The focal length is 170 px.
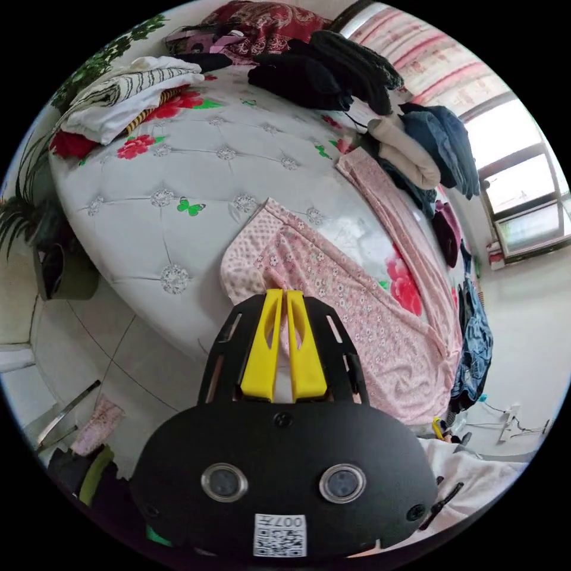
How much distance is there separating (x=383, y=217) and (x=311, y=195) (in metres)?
0.200

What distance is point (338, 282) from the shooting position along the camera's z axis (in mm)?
263

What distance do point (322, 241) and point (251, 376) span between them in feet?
0.759

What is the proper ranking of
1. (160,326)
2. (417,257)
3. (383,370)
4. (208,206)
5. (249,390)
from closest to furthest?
(249,390) < (160,326) < (208,206) < (383,370) < (417,257)

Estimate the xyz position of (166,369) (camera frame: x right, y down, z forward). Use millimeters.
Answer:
(-142, 93, 155)

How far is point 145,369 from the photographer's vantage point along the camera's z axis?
143 millimetres

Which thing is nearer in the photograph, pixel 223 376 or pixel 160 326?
pixel 223 376

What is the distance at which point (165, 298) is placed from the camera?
16.6 cm

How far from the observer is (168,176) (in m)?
0.182

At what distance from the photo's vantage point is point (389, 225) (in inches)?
14.02

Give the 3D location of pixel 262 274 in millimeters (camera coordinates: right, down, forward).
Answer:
(-33, -21, 224)

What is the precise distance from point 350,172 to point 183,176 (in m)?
0.364

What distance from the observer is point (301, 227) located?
0.249m

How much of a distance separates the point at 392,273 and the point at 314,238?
0.719 feet

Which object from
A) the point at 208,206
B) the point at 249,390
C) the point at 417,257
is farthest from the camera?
the point at 417,257

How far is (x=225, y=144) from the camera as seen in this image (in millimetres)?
228

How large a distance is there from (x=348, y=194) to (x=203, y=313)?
1.184ft

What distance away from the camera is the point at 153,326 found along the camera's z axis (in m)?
0.158

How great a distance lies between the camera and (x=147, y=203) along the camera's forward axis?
0.165m

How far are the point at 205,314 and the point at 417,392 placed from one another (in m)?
0.567

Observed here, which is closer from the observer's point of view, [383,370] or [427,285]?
[383,370]

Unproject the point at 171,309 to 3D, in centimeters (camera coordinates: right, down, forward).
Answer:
(-13.5, 2.3, 16.8)

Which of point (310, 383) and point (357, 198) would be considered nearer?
point (310, 383)
